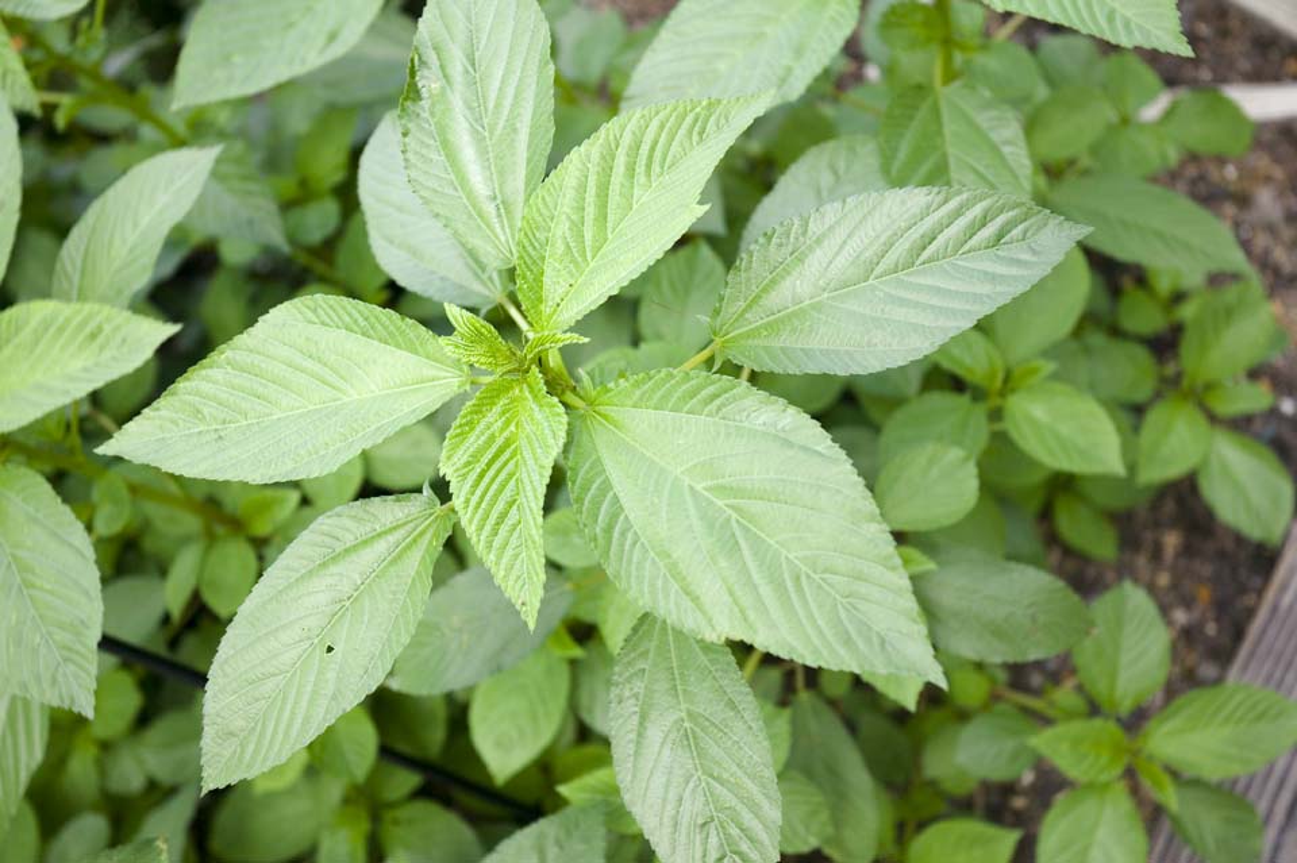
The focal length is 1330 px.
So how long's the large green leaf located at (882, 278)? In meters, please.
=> 0.131 m
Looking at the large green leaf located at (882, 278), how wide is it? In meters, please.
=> 0.059 m
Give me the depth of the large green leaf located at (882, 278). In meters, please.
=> 0.453 m
